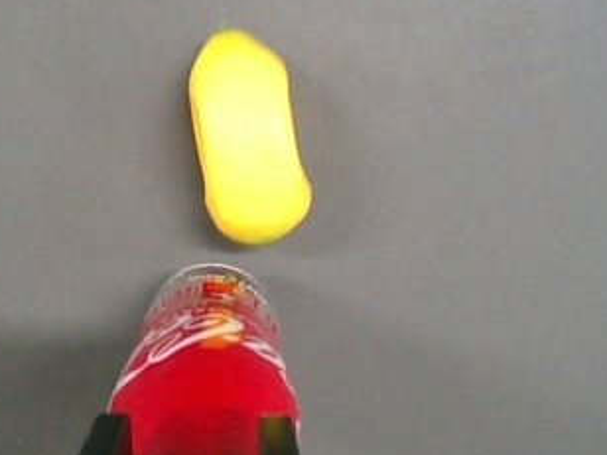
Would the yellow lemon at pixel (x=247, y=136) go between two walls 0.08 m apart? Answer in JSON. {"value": true}
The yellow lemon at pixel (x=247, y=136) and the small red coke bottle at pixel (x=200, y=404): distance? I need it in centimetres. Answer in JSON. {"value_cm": 13.2}
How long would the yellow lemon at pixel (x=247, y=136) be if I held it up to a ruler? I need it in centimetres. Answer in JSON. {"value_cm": 8.6}
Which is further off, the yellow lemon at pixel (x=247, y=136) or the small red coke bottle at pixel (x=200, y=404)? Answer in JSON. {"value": "yellow lemon"}
